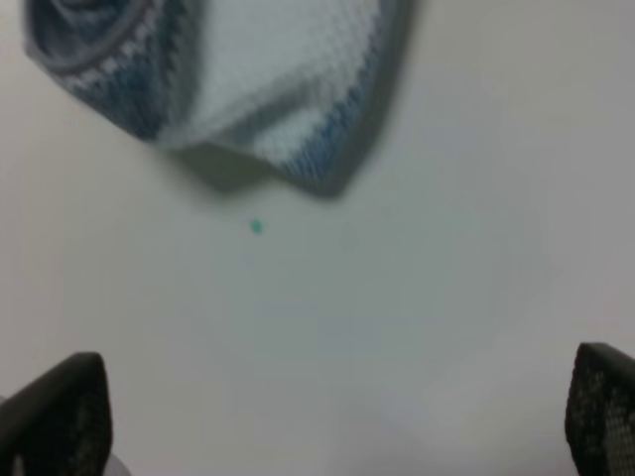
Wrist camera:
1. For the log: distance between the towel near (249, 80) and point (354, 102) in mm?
53
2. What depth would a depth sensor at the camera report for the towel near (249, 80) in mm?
282
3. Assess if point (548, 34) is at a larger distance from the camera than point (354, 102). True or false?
true
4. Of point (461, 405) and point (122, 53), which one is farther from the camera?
point (461, 405)
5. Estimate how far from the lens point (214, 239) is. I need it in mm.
345
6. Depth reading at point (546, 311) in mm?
371
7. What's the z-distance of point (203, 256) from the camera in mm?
346
